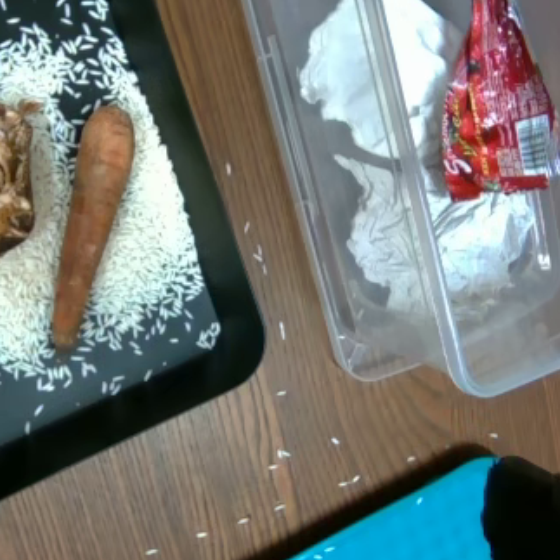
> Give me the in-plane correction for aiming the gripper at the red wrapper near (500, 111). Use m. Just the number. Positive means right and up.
[0.167, 0.015]
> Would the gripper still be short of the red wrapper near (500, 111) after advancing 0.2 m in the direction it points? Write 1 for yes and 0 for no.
1
